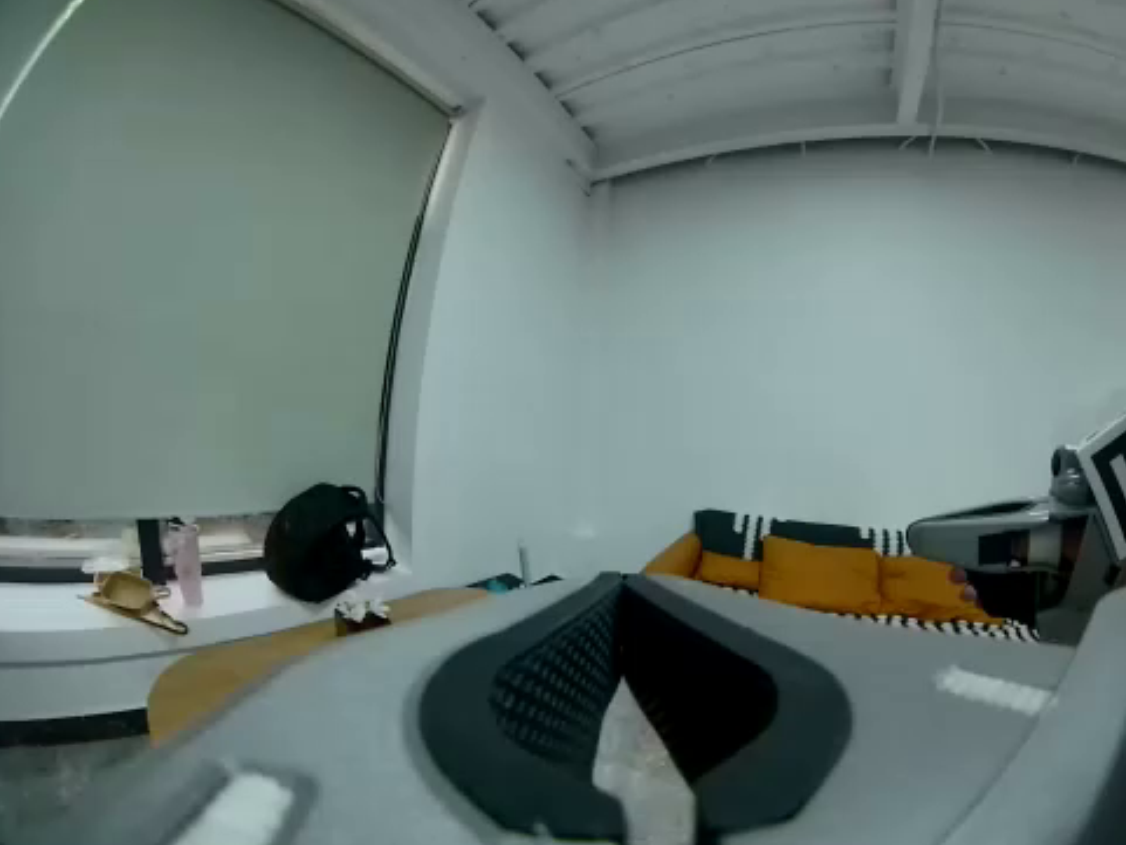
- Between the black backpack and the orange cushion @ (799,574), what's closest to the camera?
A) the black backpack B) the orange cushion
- A
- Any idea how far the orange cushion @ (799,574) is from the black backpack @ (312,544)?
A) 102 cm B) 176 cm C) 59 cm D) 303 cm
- B
